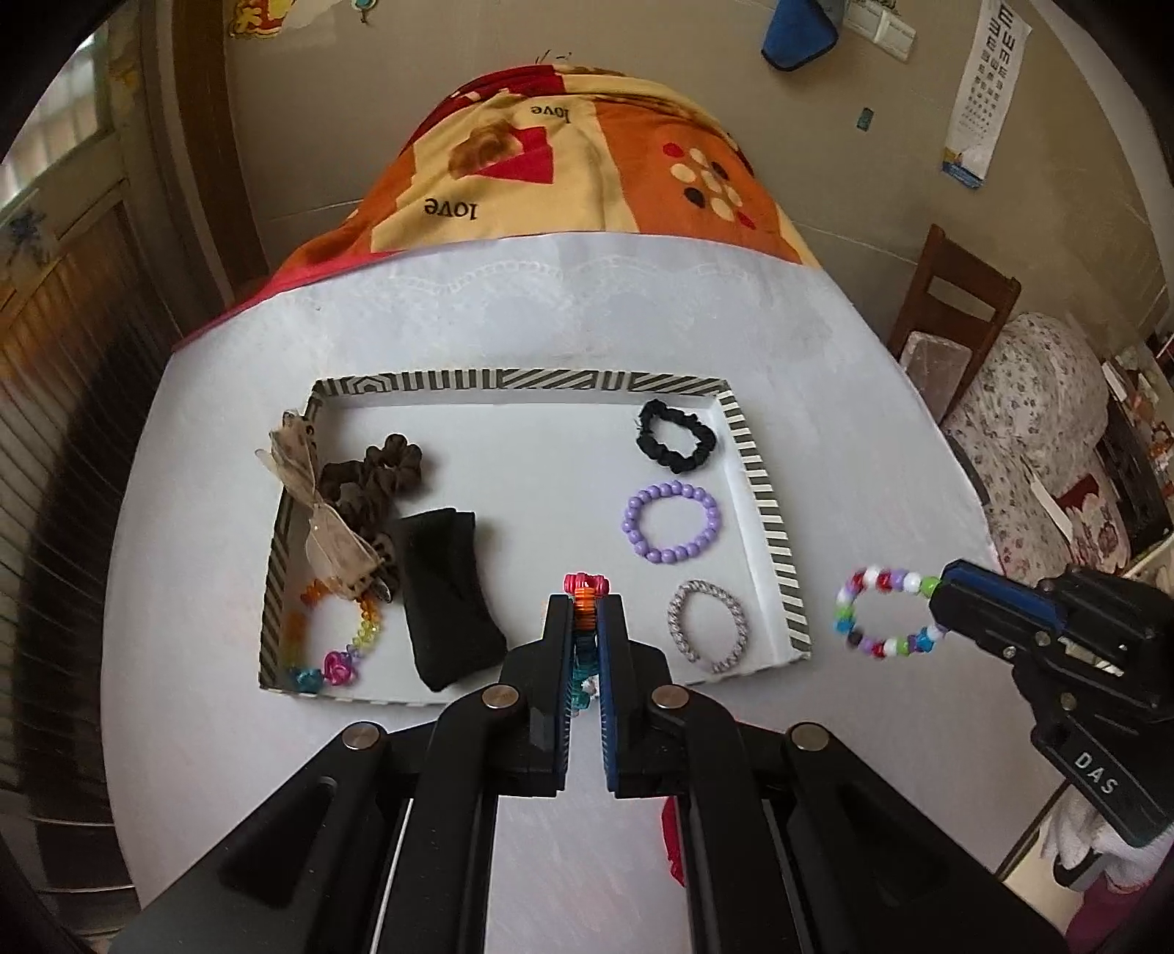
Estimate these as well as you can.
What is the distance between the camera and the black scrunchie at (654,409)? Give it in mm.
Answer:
351 mm
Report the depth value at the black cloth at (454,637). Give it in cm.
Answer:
22.4 cm
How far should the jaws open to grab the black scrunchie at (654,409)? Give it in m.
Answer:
0.061 m
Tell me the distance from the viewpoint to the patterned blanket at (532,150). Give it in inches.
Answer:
15.3 in
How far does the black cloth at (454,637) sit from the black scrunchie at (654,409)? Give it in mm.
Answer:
227 mm
